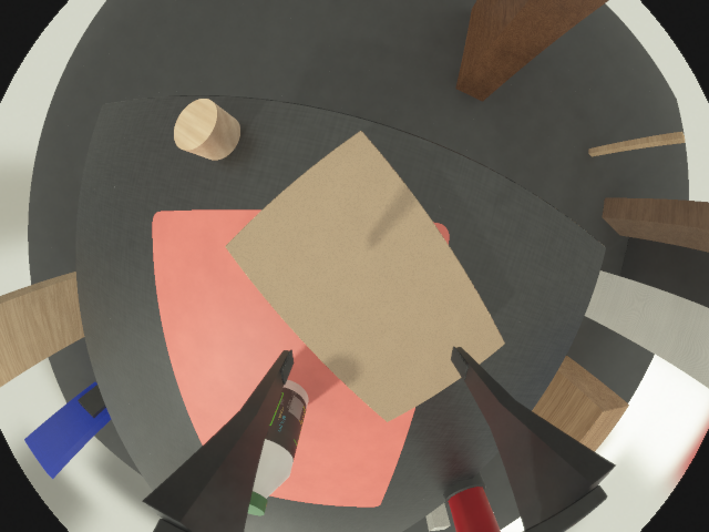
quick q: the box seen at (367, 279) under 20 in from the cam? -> yep
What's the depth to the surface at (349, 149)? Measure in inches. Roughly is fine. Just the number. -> 7
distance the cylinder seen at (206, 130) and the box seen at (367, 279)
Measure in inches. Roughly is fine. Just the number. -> 7
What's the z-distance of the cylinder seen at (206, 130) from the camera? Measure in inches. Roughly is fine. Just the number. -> 6
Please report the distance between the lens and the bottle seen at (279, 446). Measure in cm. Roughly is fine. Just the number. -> 16
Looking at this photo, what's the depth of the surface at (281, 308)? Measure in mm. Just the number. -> 189
